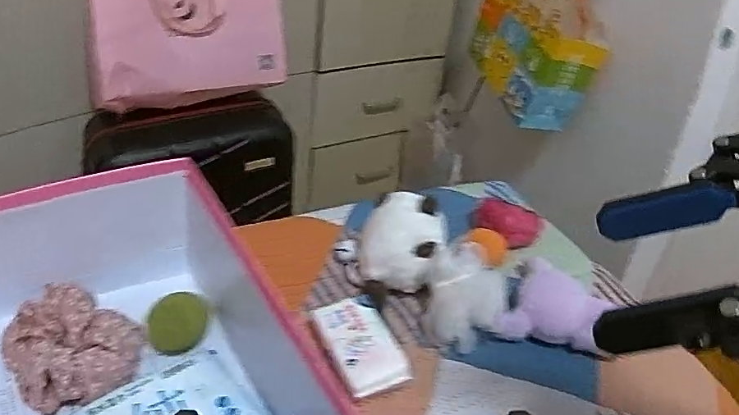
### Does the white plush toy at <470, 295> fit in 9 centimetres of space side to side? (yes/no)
yes

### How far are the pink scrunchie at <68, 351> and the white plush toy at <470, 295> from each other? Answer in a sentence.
They're about 29 centimetres apart.

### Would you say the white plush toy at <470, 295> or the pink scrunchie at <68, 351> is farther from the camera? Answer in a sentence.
That would be the white plush toy.

